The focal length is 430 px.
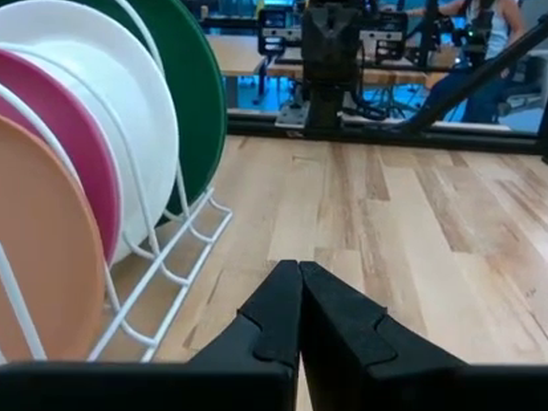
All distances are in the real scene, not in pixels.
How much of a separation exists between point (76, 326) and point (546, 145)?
723 mm

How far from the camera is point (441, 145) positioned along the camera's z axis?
25.78 inches

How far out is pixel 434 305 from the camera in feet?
1.052

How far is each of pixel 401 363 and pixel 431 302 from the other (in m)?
0.289

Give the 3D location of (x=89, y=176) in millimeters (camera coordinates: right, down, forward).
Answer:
(-113, -18, 260)

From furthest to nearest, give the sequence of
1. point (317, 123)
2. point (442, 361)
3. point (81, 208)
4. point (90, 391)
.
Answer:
point (317, 123)
point (81, 208)
point (442, 361)
point (90, 391)

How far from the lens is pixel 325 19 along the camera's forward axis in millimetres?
525

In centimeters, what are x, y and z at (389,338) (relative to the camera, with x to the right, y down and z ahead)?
(1.8, 2.0, 6.6)

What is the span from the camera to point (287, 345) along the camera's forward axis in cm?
6.4

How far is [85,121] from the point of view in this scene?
0.847 ft

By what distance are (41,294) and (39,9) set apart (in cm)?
22.5

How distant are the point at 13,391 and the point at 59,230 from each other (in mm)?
216

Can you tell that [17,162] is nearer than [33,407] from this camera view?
No

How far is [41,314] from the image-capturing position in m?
0.227

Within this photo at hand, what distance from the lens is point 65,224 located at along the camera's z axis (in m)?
0.227

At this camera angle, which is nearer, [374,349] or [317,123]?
[374,349]

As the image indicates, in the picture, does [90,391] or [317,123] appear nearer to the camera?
[90,391]

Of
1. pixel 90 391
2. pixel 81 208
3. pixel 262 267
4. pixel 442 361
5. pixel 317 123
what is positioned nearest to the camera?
pixel 90 391

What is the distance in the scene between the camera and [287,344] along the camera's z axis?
0.065m

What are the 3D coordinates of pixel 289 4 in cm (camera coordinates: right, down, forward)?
(2.0, -26.0, 55.6)

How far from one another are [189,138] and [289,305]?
1.135ft

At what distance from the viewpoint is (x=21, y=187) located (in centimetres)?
22.8

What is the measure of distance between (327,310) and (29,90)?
25.8 centimetres
